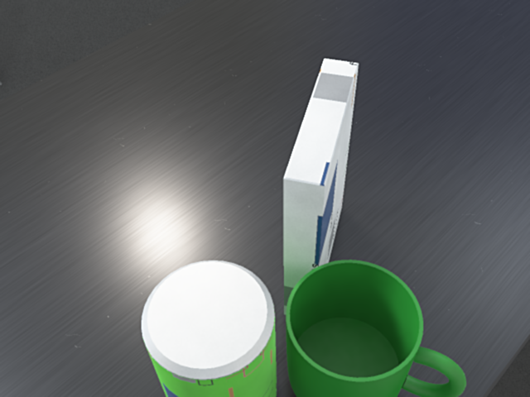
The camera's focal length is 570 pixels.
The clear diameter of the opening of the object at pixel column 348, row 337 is 0.079 m.
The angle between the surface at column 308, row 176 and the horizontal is 1 deg.
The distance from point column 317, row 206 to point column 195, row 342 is 0.102 m.
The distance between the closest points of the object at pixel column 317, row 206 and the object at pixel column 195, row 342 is 0.036 m.
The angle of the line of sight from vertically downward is 41 deg.
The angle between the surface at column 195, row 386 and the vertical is 0 deg.
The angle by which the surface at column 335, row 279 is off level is 90 deg.
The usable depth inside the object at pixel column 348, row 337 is 0.071 m.
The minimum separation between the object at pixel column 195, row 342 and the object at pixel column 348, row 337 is 0.008 m.
